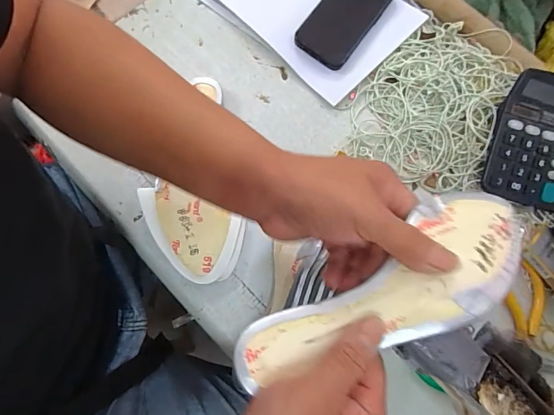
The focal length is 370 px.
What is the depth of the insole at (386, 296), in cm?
25.9
